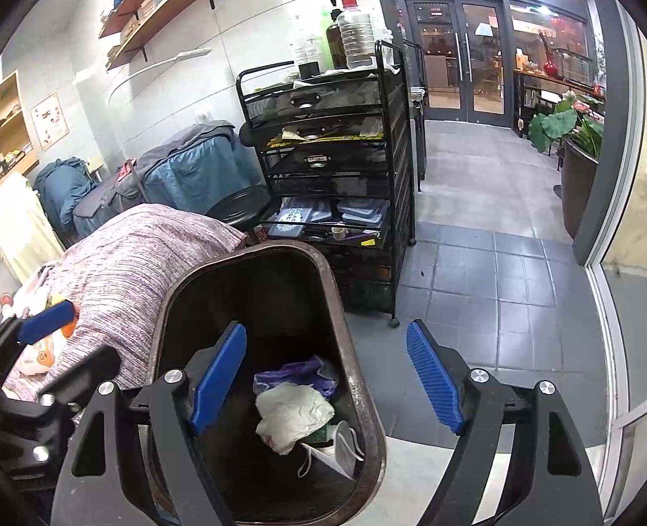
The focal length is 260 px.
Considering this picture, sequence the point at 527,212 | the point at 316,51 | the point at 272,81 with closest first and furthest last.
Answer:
the point at 316,51 → the point at 272,81 → the point at 527,212

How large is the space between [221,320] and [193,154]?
821 mm

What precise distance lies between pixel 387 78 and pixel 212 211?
79.5 centimetres

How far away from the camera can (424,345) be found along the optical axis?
0.093m

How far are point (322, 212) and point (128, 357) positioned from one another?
1.915 ft

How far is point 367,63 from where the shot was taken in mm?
403

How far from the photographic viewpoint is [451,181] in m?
1.771

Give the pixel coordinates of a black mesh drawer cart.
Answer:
[327, 155]

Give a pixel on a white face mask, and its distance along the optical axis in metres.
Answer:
[347,444], 0.311 metres

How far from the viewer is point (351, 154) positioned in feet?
1.808

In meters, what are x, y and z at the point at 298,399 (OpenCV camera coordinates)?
(-0.044, 0.231, 0.392)

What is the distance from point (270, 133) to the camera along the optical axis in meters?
0.574

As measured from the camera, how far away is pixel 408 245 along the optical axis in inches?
48.50

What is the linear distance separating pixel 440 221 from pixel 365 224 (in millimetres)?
991

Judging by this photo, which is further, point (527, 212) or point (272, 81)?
point (527, 212)

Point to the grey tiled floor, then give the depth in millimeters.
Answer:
[494, 281], 953 millimeters

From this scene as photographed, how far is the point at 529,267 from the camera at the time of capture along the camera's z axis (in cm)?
94.3

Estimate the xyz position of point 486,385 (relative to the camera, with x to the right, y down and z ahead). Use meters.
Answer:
(0.051, 0.039, 0.063)

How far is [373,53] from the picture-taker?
38.7 cm

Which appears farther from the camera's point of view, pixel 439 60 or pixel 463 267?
pixel 439 60
